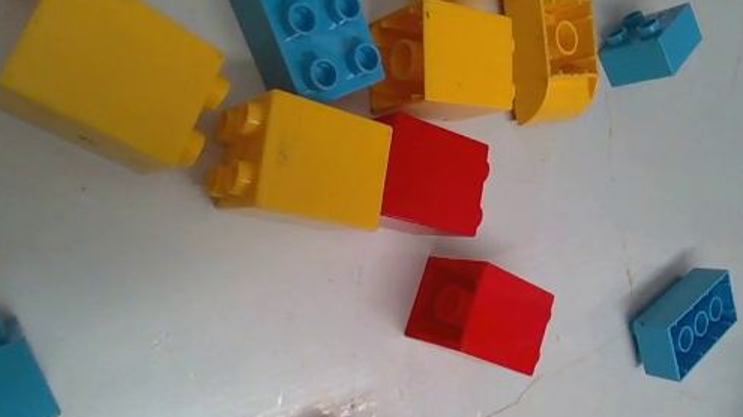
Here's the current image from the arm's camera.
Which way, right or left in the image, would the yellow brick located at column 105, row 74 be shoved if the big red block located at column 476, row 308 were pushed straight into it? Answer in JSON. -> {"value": "left"}
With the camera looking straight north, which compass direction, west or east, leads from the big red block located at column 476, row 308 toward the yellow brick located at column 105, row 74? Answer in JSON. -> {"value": "west"}
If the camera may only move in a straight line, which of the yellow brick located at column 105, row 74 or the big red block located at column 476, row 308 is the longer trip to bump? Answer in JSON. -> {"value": "the big red block"}
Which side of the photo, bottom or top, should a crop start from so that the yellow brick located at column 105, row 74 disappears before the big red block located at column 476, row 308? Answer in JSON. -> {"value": "top"}
